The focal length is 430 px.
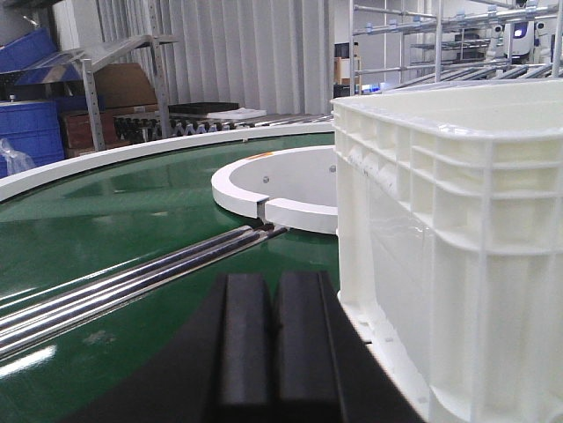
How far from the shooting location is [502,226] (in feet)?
0.63

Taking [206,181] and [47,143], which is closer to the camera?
[206,181]

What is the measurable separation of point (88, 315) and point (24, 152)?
243.5cm

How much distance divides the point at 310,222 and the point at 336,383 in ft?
1.93

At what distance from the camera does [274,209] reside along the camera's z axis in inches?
27.79

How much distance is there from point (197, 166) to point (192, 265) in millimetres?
654

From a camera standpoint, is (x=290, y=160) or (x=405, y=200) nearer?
(x=405, y=200)

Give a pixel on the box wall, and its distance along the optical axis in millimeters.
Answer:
(457,247), 206 millimeters

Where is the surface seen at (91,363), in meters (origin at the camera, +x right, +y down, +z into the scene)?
(-0.174, 0.162, 0.415)

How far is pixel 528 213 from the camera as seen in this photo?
187mm

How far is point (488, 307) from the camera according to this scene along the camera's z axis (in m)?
0.21

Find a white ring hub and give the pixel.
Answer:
[281, 184]

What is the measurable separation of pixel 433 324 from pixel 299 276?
0.17 metres

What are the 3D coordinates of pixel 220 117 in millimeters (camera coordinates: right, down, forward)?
(-331, -466, 2678)

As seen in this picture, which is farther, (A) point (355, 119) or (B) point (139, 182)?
(B) point (139, 182)

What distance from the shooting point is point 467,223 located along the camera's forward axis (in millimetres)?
206

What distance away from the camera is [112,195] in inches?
38.99

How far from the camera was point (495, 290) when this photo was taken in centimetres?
20.2

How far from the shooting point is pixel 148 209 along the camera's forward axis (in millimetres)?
871
